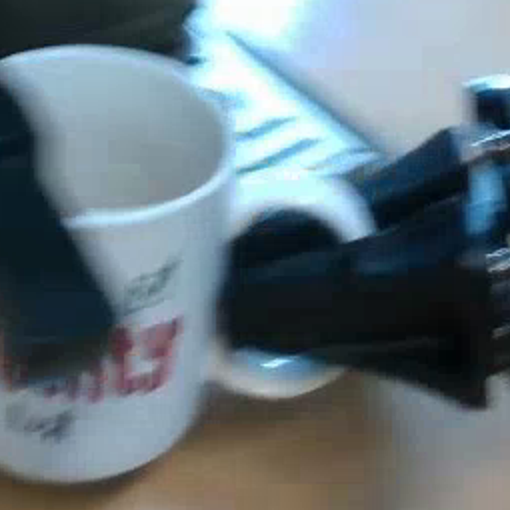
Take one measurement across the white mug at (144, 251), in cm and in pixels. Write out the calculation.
Physical size ≈ 11.7 cm
Opposite edges: (93, 478), (184, 81)
Size in the image = sqrt((184 - 93)^2 + (478 - 81)^2) = 407 px
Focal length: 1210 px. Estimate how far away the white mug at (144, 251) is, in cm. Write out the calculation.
Distance from the camera = focal length * physical size / size in the image = 1210 * 11.7 / 407 = 34.8 cm
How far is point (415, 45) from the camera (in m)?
0.639
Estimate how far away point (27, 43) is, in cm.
47.6
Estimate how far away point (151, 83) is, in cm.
34.2
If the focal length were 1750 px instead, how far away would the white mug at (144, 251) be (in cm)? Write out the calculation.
Distance from the camera = focal length * physical size / size in the image = 1750 * 11.7 / 407 = 50.3 cm
